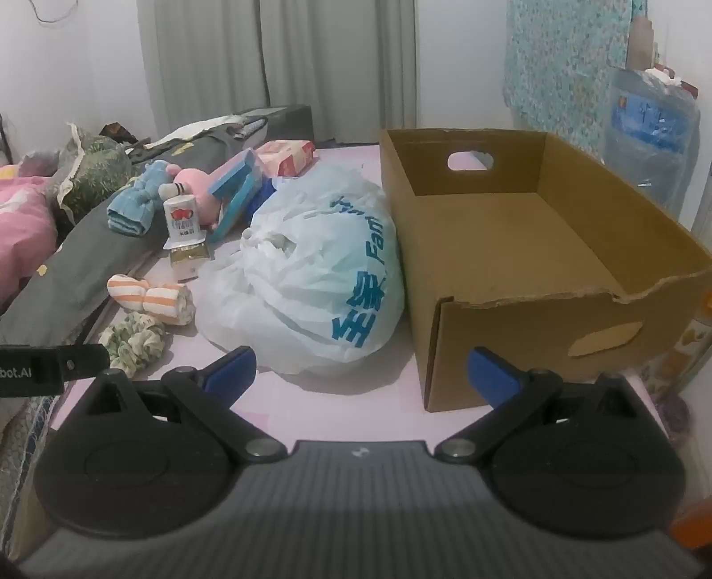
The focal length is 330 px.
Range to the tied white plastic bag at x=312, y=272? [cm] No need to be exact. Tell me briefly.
Looks like 23 centimetres.
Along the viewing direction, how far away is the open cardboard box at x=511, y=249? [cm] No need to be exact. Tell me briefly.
Around 38 centimetres.
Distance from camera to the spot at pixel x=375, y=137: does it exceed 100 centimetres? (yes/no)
Yes.
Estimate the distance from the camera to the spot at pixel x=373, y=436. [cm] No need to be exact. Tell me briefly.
Looks like 22 centimetres.
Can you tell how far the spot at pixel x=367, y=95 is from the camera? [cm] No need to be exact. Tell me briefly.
Maybe 212 centimetres.
